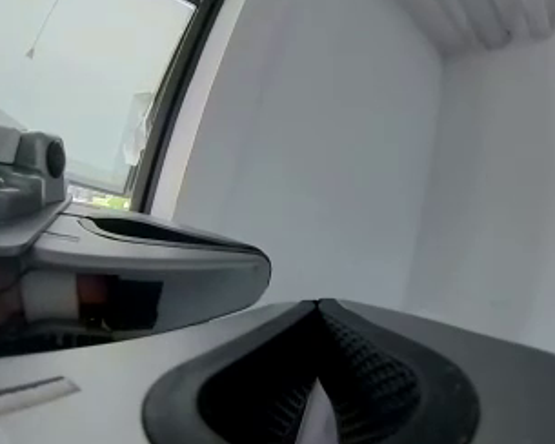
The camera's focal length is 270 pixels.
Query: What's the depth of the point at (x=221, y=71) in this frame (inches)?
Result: 20.6 in
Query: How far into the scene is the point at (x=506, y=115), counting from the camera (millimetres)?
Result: 767 mm
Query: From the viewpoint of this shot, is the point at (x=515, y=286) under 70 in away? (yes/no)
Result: Yes
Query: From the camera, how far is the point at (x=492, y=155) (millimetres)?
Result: 827 mm
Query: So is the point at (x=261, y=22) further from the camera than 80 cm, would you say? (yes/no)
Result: No
